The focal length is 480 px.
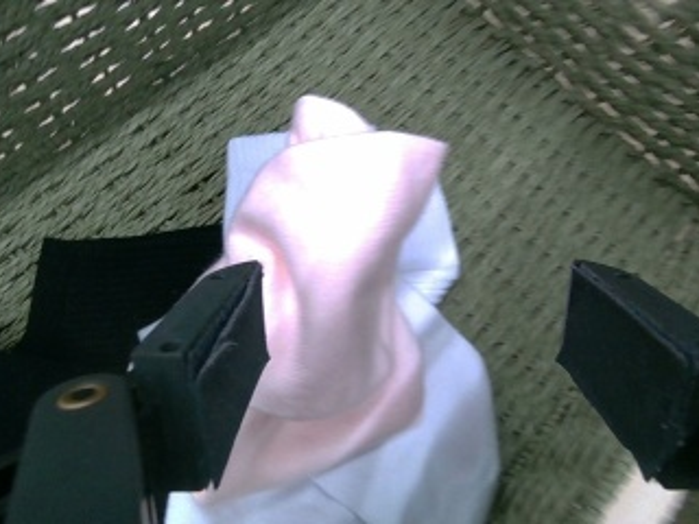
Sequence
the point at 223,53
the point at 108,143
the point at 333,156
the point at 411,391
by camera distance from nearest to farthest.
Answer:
1. the point at 333,156
2. the point at 411,391
3. the point at 108,143
4. the point at 223,53

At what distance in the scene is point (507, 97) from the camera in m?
0.259

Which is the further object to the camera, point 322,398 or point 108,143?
point 108,143

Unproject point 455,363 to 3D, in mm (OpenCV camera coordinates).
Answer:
(44, 43, 197)

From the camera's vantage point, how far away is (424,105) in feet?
0.828

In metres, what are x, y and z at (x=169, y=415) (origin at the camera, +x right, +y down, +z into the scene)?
(-0.026, 0.022, 0.069)

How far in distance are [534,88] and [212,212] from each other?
189mm

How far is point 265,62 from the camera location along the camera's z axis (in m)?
0.251

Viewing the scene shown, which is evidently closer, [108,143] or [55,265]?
[55,265]

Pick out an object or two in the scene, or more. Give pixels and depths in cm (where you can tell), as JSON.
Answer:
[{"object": "woven green basket", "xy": [584, 175], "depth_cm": 24.8}, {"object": "soft pink folded cloth", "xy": [337, 284]}]

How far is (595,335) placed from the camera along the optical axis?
0.291 feet

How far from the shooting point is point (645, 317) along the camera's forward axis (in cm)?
7.5

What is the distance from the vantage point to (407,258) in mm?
212

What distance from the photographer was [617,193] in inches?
9.67

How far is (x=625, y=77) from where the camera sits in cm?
23.3

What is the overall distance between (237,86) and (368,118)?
69mm

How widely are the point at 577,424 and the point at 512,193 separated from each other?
0.114m
